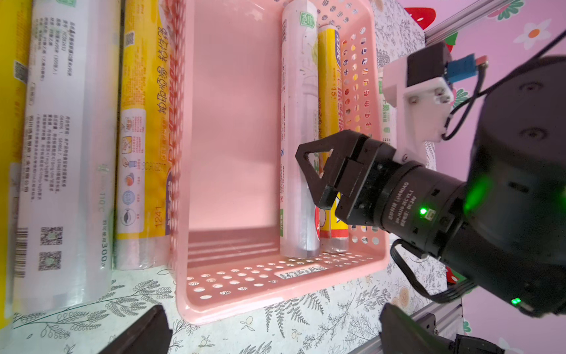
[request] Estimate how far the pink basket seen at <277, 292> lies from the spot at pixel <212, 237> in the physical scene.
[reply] Roughly 0.094 meters.
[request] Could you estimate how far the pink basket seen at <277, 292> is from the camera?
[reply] The depth is 0.176 meters.
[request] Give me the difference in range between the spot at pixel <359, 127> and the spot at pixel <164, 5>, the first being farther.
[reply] It's 0.136 meters deeper.
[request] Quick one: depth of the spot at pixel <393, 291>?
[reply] About 0.418 meters from the camera.
